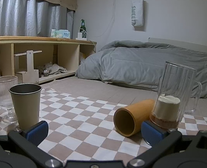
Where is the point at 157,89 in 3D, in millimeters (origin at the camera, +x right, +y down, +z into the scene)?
(393, 42, 1010)

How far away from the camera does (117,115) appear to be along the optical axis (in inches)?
13.67

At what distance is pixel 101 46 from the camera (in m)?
1.543

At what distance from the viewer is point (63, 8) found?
54.44 inches

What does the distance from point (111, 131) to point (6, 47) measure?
2.317 ft

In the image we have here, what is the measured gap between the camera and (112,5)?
140.0 centimetres

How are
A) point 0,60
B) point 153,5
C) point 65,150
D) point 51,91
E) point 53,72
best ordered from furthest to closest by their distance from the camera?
point 153,5 > point 53,72 > point 0,60 > point 51,91 > point 65,150

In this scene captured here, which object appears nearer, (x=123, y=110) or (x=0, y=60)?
(x=123, y=110)

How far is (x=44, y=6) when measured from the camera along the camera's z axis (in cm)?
114.9

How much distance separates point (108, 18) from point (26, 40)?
3.291 feet

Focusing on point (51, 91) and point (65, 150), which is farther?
point (51, 91)

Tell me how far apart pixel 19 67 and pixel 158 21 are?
1302 mm

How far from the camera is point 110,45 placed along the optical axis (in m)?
1.366

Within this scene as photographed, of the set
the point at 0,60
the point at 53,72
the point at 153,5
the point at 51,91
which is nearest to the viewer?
the point at 51,91

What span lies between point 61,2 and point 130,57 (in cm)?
94.9

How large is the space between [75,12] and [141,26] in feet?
2.702

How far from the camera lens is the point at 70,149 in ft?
0.878

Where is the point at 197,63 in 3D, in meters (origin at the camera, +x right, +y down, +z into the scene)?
(0.785, -0.171, 1.009)

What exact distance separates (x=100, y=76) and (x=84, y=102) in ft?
2.118

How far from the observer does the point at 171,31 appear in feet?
4.084

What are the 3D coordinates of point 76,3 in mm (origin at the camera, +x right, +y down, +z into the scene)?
(-317, -987, 1558)

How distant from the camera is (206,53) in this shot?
1.061 meters

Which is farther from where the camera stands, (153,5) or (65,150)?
(153,5)
